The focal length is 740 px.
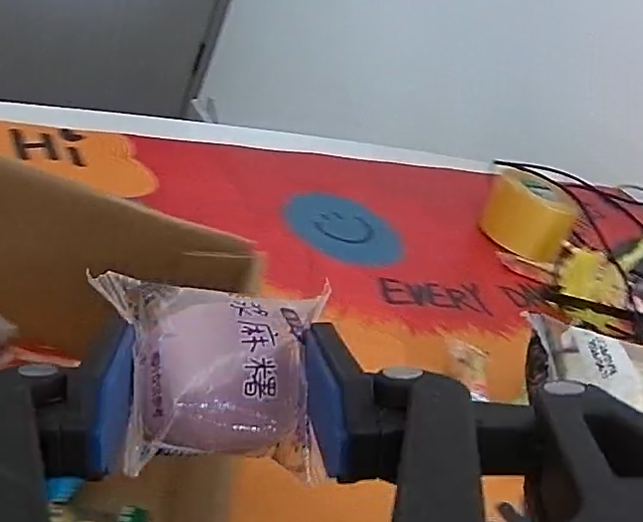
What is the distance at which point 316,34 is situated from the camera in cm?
167.3

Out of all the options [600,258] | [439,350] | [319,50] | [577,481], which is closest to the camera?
[577,481]

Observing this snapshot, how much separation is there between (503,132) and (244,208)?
78.0cm

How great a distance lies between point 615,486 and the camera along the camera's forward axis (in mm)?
75

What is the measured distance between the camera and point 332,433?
4.32 inches

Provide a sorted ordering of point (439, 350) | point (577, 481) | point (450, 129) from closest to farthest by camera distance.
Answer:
point (577, 481) → point (439, 350) → point (450, 129)

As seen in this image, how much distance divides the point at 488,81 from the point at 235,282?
1.03 metres

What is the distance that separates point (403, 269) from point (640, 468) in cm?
44.9

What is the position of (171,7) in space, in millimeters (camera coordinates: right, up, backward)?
(-422, 722, -2002)

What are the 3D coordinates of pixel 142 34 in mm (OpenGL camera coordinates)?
(-509, 649, -2018)

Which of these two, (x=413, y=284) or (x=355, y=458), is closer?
(x=355, y=458)

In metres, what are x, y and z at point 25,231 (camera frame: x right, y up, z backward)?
(-0.120, 0.010, -0.284)

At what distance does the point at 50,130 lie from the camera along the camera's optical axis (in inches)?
20.10

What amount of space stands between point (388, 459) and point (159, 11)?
2.08 metres

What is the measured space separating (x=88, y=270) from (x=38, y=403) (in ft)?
0.66

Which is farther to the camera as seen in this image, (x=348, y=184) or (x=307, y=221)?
(x=348, y=184)

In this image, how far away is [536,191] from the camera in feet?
2.07

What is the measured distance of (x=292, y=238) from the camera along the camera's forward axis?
517mm

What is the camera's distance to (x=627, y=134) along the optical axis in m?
0.99

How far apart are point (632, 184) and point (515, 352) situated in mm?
499

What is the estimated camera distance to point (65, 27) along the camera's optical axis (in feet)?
6.22

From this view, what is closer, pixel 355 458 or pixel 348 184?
pixel 355 458

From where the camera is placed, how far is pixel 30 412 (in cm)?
8.9
